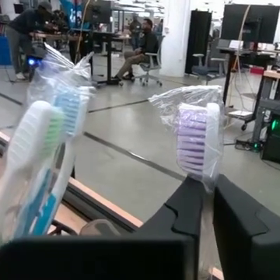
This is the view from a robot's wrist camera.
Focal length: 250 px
Could you estimate how far the wrapped purple toothbrush at (190, 140) is from the camera in m? Number only. 0.10
Depth-wise, which is further back, the spot at pixel (246, 129) or the spot at pixel (119, 143)? spot at pixel (246, 129)
Give me the depth of the spot at pixel (61, 27). (in m) Number only. 4.87
How do the spot at pixel (25, 60) and the spot at pixel (127, 224) compare, which is closer to the camera? spot at pixel (127, 224)
does the spot at pixel (85, 172) sit further than 5 metres away from the lens
(Y/N) N.
Estimate the distance that separates the spot at pixel (25, 60) and the wrapped purple toothbrush at (190, 140). (in m) Number only. 5.25
